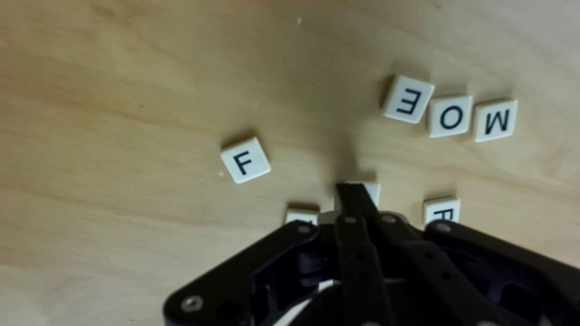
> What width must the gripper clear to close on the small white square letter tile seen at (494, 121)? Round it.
Approximately 2 cm.
